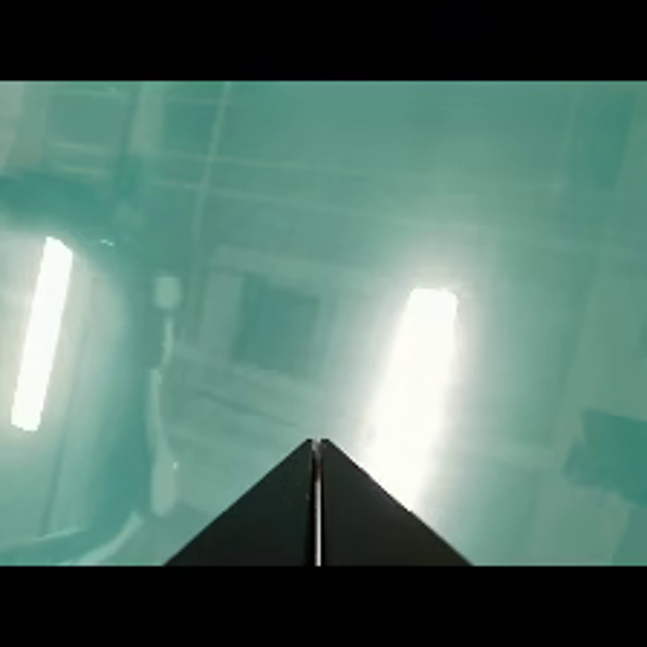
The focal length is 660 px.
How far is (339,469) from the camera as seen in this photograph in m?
0.147

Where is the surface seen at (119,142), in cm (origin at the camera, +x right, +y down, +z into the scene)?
(-11.8, -15.9, 48.6)

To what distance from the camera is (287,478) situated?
0.462 ft

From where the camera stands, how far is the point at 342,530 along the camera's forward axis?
124 mm

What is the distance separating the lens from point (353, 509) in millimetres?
126

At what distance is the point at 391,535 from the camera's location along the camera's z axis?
0.114 meters

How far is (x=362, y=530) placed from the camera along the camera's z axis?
11.8 cm

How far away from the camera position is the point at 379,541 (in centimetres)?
11.2

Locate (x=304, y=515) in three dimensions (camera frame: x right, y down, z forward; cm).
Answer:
(0.4, 2.9, 12.4)

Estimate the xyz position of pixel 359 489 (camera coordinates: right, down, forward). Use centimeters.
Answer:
(1.6, 2.7, 13.5)

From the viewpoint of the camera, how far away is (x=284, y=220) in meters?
0.416

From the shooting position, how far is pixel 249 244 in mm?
428
